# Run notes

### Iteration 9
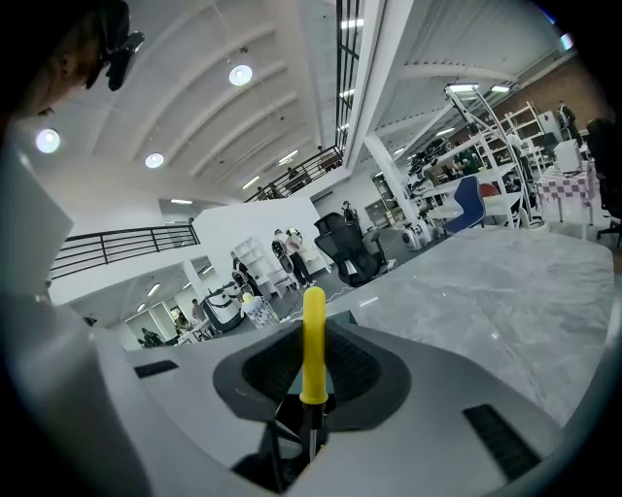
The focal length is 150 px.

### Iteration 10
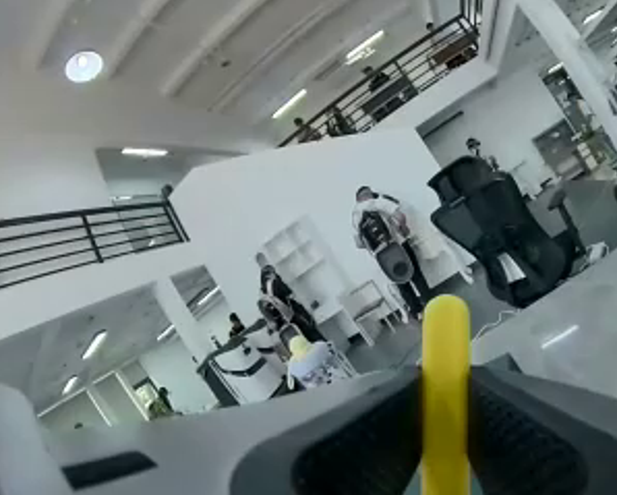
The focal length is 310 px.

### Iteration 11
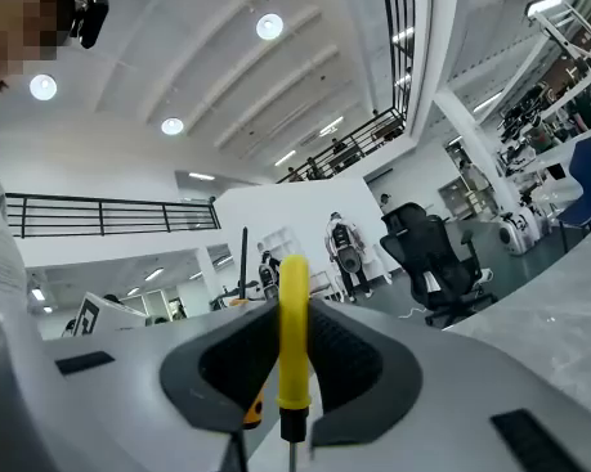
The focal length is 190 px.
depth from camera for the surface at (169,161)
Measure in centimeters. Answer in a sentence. The surface at (169,161) has a depth from the camera of 489 cm.
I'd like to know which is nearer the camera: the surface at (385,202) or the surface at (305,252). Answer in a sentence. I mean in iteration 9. When the surface at (385,202) and the surface at (305,252) are compared by distance to the camera, the closer is the surface at (305,252).
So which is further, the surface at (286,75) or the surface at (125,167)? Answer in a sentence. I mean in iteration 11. Comparing how far the surface at (286,75) and the surface at (125,167) are from the camera, the farther is the surface at (286,75).
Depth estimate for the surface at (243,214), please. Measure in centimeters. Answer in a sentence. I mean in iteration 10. The distance between the lens and the surface at (243,214) is 492 cm.
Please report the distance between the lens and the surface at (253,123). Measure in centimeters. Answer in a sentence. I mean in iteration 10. The z-distance from the camera to the surface at (253,123) is 884 cm.
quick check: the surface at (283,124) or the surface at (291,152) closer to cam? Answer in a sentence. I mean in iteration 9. Checking the surface at (283,124) against the surface at (291,152), the one with less depth is the surface at (283,124).
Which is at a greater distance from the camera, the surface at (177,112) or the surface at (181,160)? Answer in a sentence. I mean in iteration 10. Comparing how far the surface at (177,112) and the surface at (181,160) are from the camera, the farther is the surface at (181,160).
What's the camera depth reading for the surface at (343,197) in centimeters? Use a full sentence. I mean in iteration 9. The distance from the camera to the surface at (343,197) comes out to 573 cm.
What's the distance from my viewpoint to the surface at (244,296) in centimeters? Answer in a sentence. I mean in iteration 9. From the lens, the surface at (244,296) is about 53 cm away.
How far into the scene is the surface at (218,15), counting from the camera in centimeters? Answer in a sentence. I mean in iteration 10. The estimated depth of the surface at (218,15) from the camera is 541 cm.
